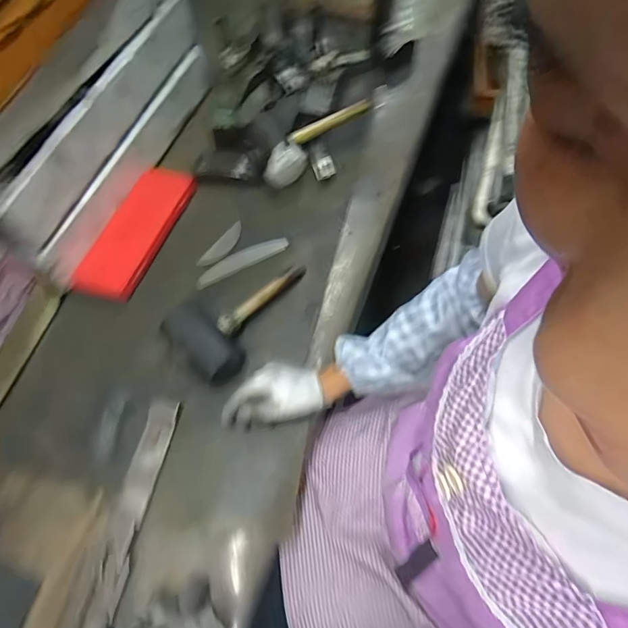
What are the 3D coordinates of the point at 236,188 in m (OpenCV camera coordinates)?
(-0.145, -0.233, 0.795)

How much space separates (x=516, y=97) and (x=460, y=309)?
64.3cm

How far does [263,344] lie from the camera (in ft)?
2.13

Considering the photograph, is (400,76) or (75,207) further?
(400,76)

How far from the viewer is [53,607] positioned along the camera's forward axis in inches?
19.87

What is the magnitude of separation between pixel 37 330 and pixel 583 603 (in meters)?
0.74

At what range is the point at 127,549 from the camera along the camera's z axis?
0.52m

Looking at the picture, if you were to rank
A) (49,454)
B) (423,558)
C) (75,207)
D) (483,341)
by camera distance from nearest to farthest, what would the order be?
(483,341) → (423,558) → (49,454) → (75,207)

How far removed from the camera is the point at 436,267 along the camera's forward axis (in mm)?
1344

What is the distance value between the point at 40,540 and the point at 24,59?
0.60 metres

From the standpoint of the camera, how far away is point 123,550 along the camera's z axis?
518 millimetres

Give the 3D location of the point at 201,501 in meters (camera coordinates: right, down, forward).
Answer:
(-0.145, 0.242, 0.554)

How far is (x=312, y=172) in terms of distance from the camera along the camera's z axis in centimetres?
79.6

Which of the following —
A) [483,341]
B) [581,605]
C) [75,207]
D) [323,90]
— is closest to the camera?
[581,605]

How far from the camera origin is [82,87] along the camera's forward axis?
0.66 meters

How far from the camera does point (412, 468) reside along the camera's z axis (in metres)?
0.50

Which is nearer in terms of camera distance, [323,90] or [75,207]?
[75,207]

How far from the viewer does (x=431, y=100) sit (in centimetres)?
92.8

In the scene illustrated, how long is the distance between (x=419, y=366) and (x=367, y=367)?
6.9 centimetres

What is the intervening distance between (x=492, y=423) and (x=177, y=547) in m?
0.43

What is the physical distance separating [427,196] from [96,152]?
4.664 feet

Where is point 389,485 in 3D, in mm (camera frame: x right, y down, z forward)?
(101, 228, 569)

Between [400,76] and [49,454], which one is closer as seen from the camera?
[49,454]
